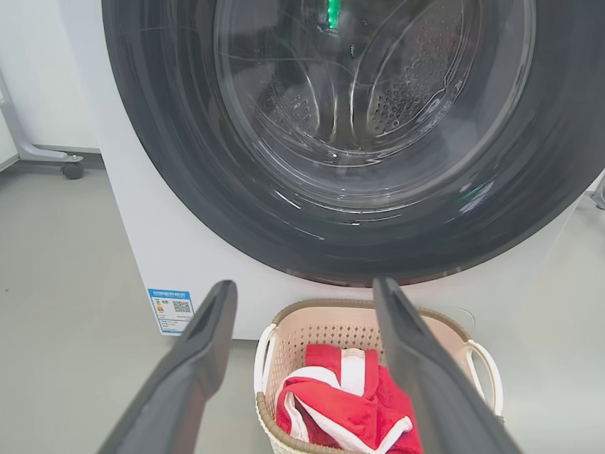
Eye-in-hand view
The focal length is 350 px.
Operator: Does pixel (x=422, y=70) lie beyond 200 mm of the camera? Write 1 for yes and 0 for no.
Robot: 1
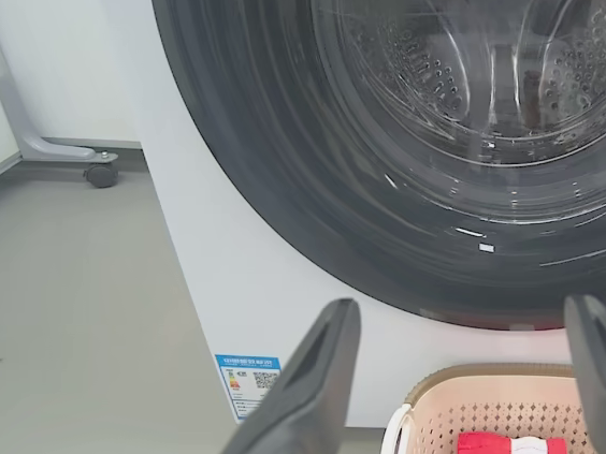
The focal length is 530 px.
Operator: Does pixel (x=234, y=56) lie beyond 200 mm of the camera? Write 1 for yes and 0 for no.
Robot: 1
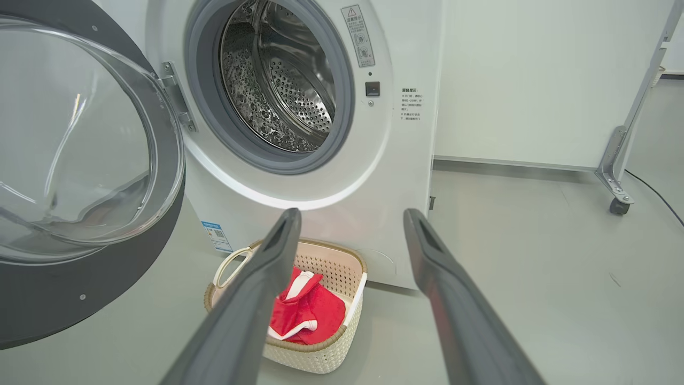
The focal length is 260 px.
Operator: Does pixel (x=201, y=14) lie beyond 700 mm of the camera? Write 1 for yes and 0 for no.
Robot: 0
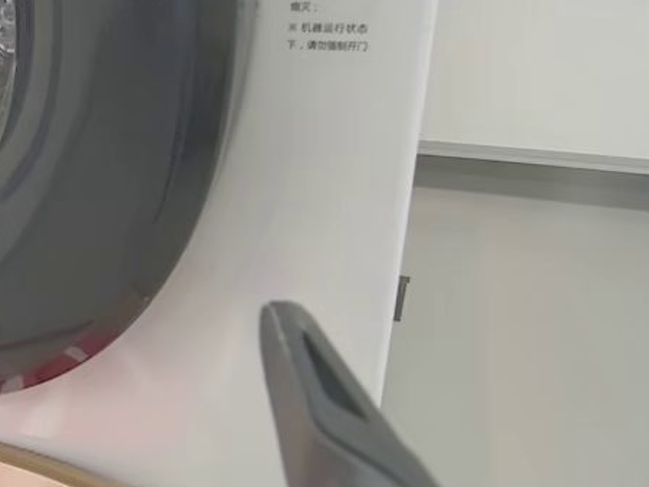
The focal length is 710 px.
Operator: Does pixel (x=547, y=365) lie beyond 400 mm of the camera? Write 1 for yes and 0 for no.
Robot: 1
